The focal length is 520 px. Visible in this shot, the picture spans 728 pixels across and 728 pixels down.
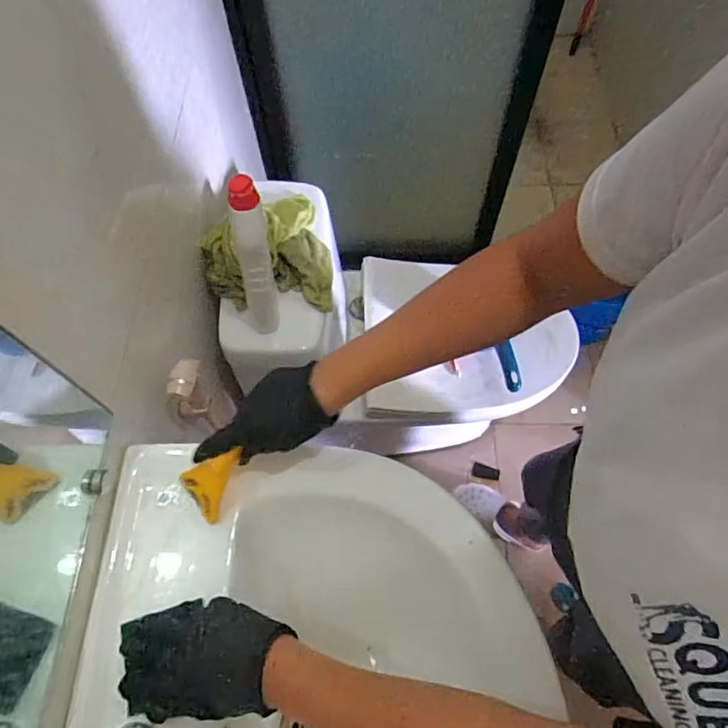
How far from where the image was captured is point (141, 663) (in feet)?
1.491

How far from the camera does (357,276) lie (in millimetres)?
1120

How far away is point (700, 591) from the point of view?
234mm

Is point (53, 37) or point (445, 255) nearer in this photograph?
point (53, 37)

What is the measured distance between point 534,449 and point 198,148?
3.435 ft

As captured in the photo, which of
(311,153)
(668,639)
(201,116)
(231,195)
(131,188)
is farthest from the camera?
(311,153)

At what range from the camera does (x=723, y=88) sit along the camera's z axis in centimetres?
24.7

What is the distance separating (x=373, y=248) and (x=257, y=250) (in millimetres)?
942

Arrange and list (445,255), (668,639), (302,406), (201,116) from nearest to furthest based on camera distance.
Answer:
(668,639) < (302,406) < (201,116) < (445,255)

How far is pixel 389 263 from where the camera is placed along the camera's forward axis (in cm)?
109.6

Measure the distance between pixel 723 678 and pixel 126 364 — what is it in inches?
27.34

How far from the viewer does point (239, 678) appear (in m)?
0.439

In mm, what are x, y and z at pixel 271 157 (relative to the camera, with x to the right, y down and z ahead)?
(-212, -472, 1192)

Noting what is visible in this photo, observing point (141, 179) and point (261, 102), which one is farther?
point (261, 102)

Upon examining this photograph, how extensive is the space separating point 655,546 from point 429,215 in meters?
1.301

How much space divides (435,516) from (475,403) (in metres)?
0.503

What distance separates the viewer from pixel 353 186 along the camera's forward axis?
1.319m

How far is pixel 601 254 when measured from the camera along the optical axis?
33.8cm

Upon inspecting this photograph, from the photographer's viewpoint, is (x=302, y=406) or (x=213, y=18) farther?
(x=213, y=18)

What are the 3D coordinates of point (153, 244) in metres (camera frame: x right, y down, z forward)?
(-0.299, -0.169, 0.739)

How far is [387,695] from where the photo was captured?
363 millimetres

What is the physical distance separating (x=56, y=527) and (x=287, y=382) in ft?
1.095

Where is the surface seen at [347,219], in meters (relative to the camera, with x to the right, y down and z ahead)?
(-0.046, -0.397, 1.427)
